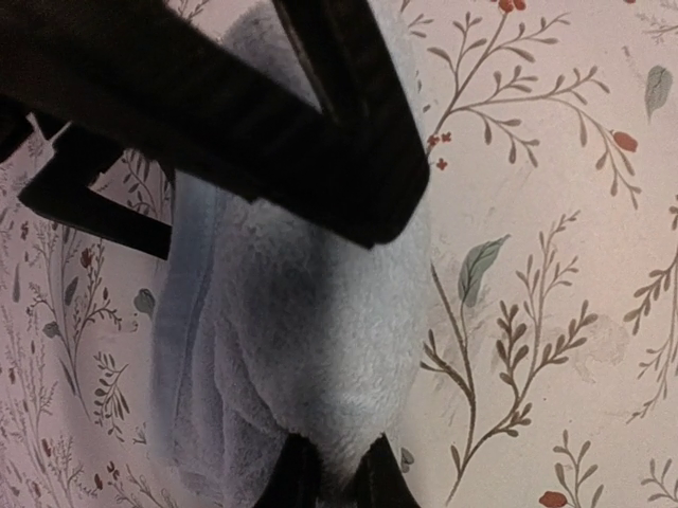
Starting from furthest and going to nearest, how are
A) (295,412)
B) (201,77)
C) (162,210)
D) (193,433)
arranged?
(162,210), (193,433), (295,412), (201,77)

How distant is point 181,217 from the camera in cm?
12.0

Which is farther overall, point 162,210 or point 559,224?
point 162,210

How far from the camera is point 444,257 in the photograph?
117mm

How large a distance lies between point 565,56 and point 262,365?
15.1cm

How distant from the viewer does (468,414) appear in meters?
0.107

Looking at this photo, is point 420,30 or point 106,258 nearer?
point 420,30

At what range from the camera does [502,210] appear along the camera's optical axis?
4.41 inches

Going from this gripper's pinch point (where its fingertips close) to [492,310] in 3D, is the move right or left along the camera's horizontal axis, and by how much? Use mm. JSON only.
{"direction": "right", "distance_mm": 51}

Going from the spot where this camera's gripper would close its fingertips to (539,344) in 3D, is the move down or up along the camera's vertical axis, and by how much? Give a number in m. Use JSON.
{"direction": "up", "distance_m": 0.020}

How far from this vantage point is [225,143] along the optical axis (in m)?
0.031

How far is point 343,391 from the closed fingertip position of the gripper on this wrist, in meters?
0.031

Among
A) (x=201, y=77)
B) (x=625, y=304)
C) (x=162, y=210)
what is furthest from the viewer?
(x=162, y=210)

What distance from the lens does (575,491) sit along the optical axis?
0.090m

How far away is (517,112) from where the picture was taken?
0.113 meters

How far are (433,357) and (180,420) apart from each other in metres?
0.106

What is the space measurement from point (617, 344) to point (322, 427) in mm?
100

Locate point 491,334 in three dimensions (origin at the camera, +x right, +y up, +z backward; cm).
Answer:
(5.1, -2.8, -10.9)

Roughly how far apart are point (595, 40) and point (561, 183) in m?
0.069

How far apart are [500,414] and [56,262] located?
10.19 inches

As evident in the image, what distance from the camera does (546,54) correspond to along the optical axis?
111mm

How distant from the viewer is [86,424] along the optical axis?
168 mm

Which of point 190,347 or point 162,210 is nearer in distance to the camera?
point 190,347

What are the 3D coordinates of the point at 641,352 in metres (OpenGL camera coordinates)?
(0.105, -0.036, -0.090)

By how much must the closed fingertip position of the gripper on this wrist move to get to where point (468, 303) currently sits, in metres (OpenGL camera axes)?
(0.043, 0.034, -0.019)

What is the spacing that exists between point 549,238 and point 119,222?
0.476ft

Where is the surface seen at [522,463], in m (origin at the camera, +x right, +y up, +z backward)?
(0.065, -0.074, -0.099)
